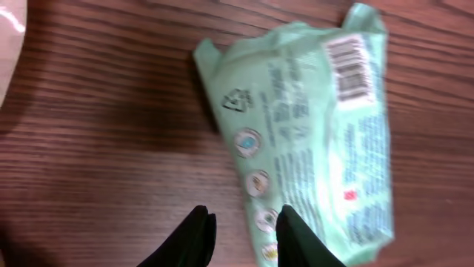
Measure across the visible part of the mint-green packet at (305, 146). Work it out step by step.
Physical size ≈ 7.3 cm
Edges: (234, 163), (388, 127)
Size in the image = √((388 − 234)² + (163 − 127)²) = 158 px
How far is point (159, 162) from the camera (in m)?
0.118
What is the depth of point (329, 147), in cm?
10.4
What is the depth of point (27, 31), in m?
0.095
